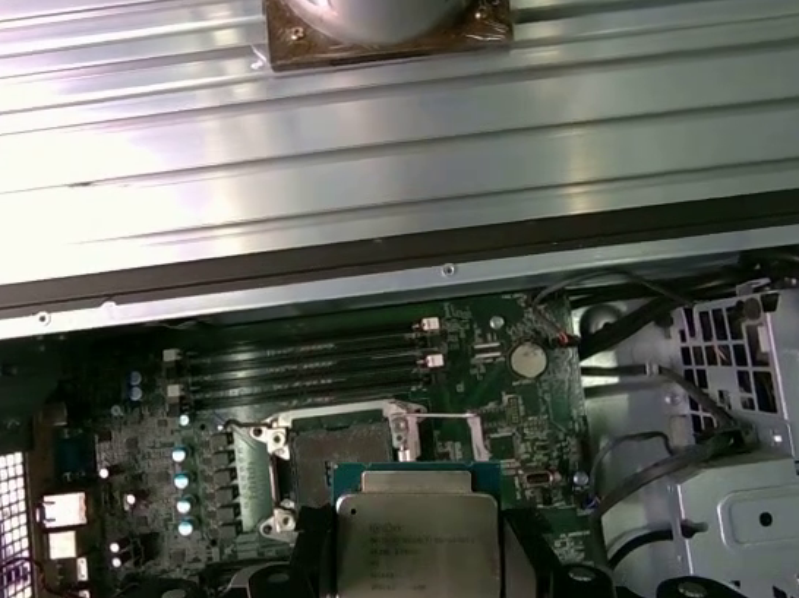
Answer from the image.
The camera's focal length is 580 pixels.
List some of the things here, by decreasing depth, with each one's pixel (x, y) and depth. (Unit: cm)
- green computer motherboard: [193, 481]; 33.4 cm
- black cable: [558, 334]; 33.3 cm
- black cable: [632, 544]; 33.0 cm
- black cable: [692, 288]; 32.5 cm
- black cable: [695, 392]; 32.1 cm
- black cable: [719, 284]; 30.7 cm
- black cable: [722, 442]; 26.4 cm

